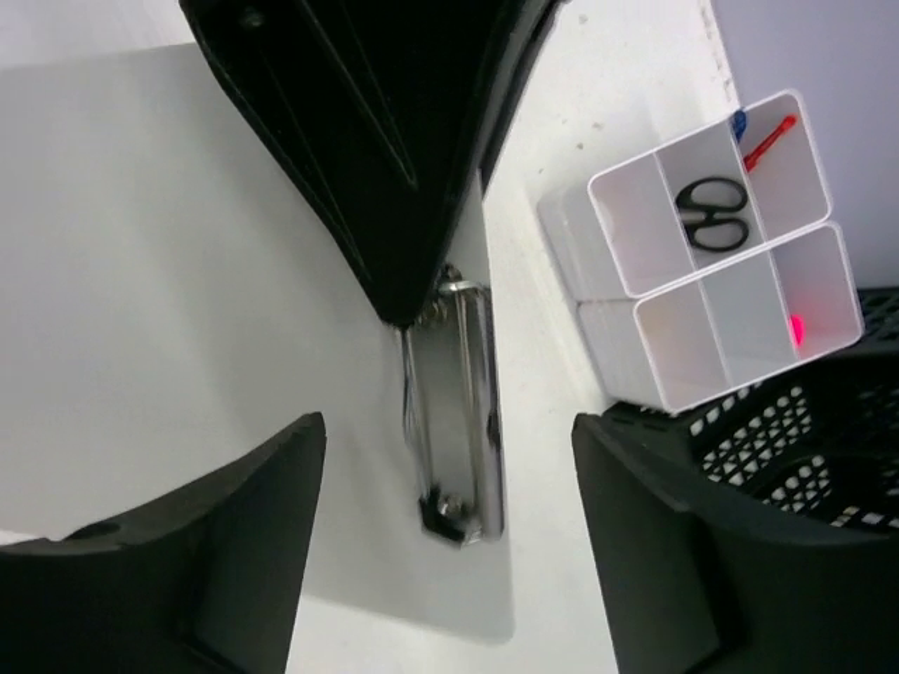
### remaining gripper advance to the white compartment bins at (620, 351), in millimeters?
202 mm

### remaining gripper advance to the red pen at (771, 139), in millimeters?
284 mm

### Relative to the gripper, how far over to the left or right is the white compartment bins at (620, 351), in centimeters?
13.3 cm to the right

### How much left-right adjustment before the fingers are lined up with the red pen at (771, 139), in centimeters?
23.0 cm to the right

